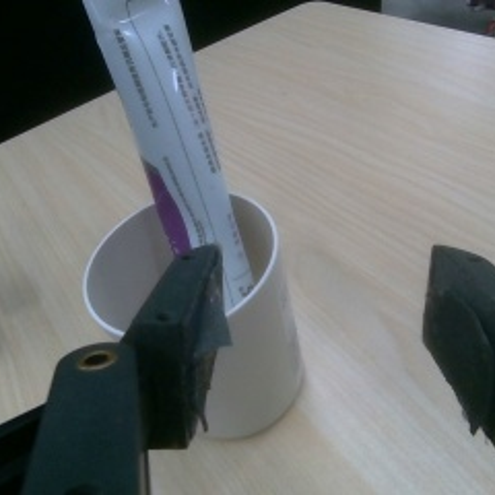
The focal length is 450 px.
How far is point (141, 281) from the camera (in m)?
0.199
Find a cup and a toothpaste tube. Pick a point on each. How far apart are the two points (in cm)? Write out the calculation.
Cup: pixel (258, 366), depth ~ 17.8 cm
Toothpaste tube: pixel (141, 27), depth ~ 14.8 cm
Gap across the image ~ 12.5 cm
Depth gap = 17.8 - 14.8 = 3.0 cm
Straight-line distance = sqrt(gap across the image**2 + depth gap**2) = sqrt(12.5**2 + 3.0**2) = 12.9 cm
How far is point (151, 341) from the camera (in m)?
0.070
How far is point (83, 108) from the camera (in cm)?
49.7
